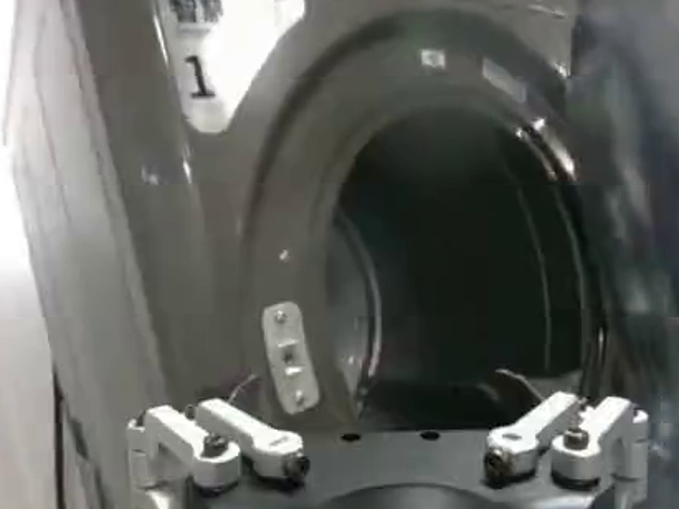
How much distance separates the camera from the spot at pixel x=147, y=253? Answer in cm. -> Roughly 40.6 cm.
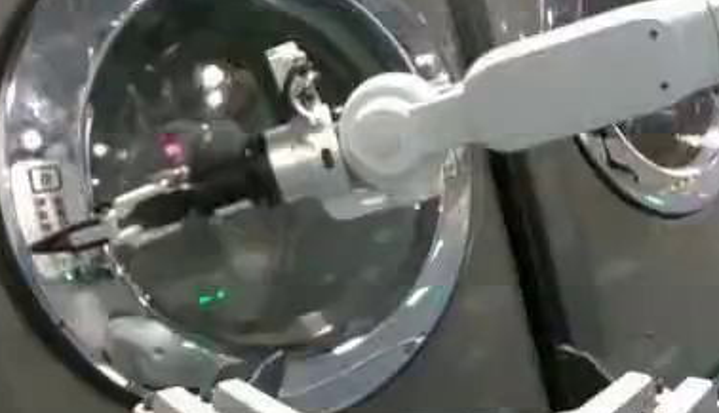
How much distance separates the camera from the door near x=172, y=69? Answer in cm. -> Roughly 67.9 cm.
